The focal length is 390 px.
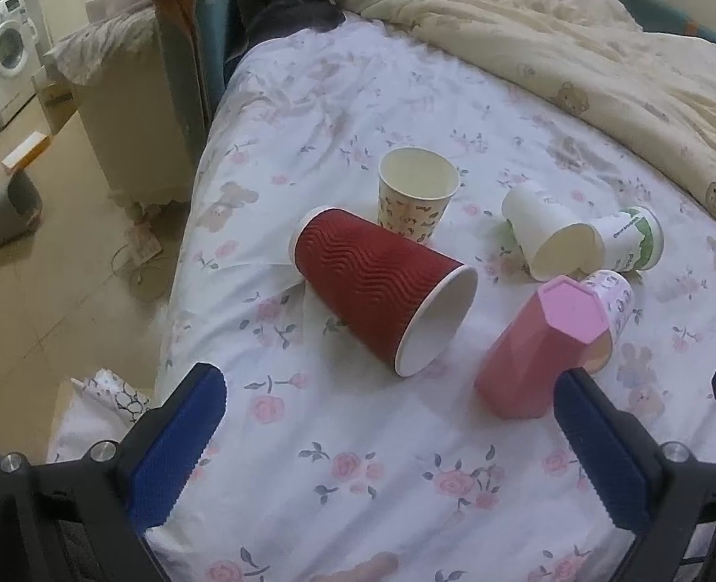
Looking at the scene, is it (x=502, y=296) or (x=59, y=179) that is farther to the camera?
(x=59, y=179)

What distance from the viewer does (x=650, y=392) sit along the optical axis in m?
0.257

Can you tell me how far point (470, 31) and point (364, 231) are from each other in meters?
0.572

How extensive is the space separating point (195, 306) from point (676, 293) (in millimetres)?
474

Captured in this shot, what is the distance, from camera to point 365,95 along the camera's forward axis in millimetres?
495

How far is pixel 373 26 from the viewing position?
0.725 metres

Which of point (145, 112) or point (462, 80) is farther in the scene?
point (145, 112)

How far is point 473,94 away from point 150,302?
842mm

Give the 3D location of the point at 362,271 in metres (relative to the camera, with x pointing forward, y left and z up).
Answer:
(0.249, -0.003, 0.013)

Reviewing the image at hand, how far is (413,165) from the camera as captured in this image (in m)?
0.315

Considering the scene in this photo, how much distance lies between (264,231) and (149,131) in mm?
632

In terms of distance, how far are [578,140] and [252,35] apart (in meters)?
0.648

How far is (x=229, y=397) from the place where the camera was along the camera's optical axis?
236 mm

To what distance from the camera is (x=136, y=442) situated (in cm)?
7.5

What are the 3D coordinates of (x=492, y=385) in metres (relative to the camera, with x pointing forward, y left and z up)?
(0.254, -0.093, -0.067)

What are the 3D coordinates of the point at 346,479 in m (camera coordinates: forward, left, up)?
(0.219, 0.009, -0.116)

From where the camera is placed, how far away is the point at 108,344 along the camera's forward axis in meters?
0.801

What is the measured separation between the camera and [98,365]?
2.530 ft

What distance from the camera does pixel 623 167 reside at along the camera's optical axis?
1.415 feet

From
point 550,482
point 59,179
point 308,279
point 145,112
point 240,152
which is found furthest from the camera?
point 59,179

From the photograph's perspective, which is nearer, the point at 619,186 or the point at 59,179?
the point at 619,186

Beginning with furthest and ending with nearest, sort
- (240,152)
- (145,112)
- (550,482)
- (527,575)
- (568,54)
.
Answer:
(145,112), (568,54), (240,152), (550,482), (527,575)

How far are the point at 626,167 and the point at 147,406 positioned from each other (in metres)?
0.812
